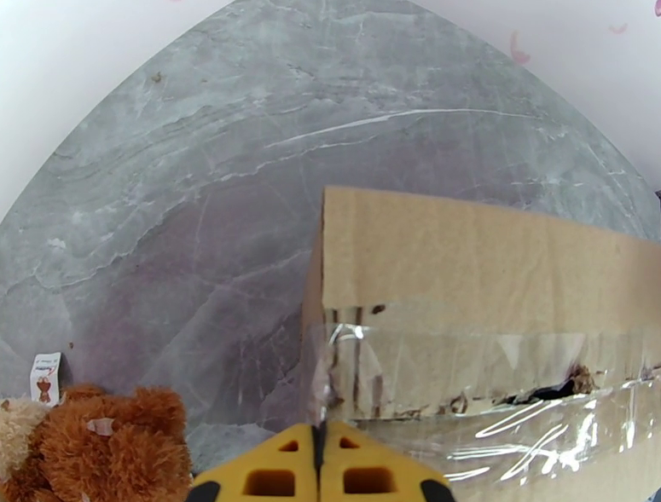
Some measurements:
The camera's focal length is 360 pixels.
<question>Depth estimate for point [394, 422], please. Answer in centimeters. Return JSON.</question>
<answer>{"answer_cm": 9.3}</answer>
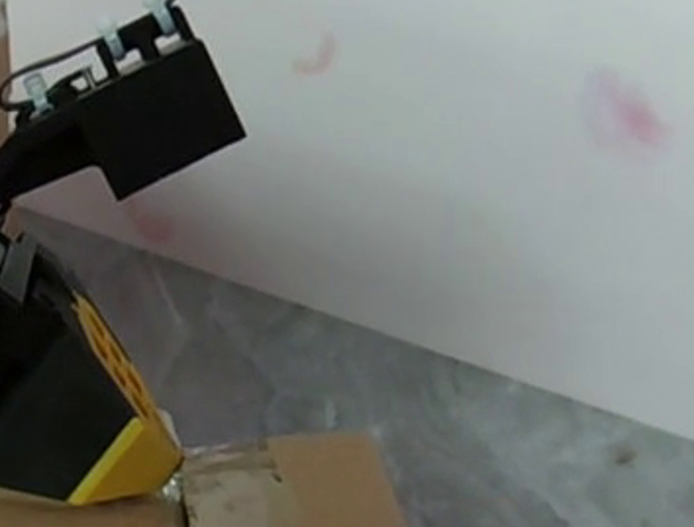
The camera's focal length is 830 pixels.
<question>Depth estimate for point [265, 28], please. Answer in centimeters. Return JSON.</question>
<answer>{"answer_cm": 51.9}</answer>
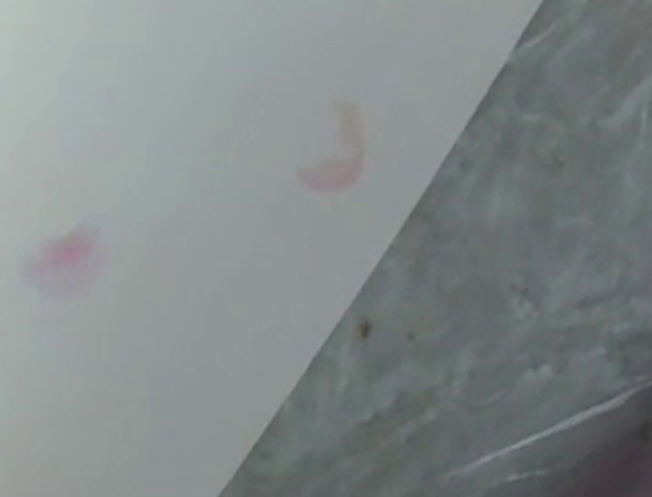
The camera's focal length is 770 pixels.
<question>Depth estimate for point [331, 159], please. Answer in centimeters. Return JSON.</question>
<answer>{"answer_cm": 54.0}</answer>
